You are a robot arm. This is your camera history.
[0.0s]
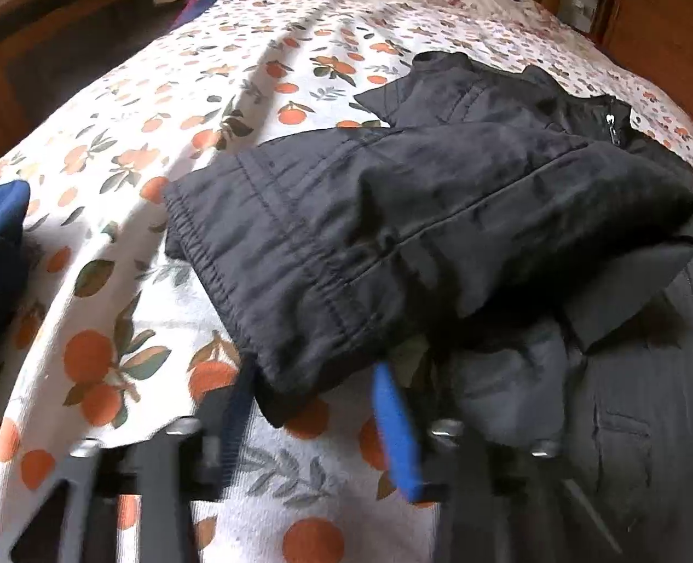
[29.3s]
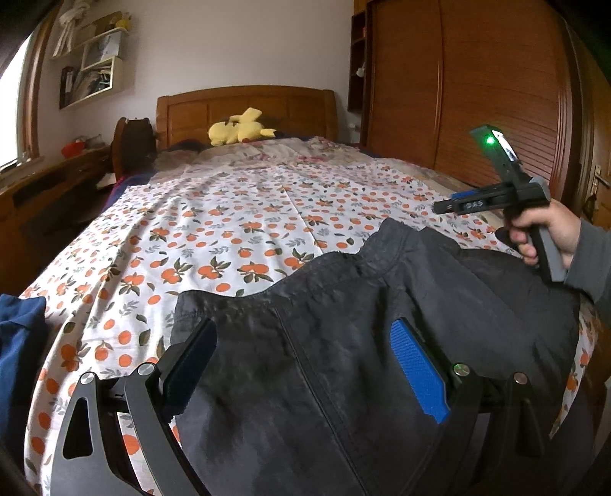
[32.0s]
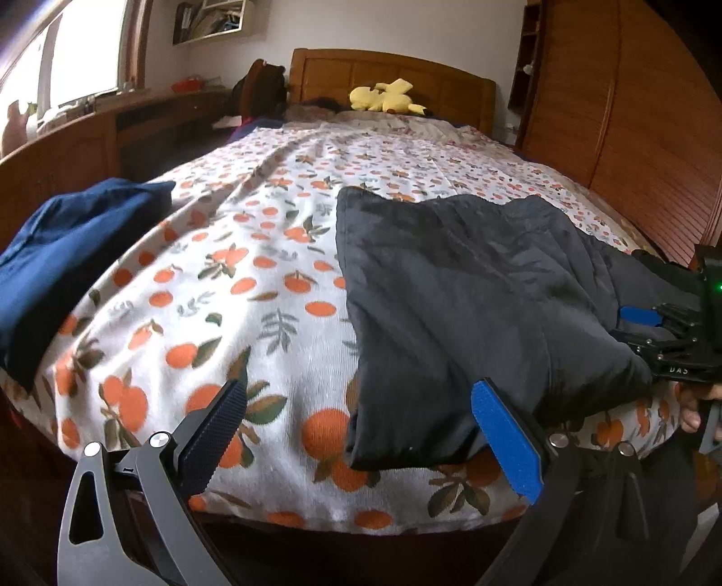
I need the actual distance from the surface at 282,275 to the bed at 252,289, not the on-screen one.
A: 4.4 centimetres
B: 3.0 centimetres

B

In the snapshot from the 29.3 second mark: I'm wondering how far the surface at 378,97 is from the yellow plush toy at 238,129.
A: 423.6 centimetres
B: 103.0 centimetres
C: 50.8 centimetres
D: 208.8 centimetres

B

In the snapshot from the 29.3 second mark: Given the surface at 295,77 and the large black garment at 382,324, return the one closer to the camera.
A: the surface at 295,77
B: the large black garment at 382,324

B

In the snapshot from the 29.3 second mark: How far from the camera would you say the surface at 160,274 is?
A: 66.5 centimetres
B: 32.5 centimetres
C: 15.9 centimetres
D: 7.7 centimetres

B

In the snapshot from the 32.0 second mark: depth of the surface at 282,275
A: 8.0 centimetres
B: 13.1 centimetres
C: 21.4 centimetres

C

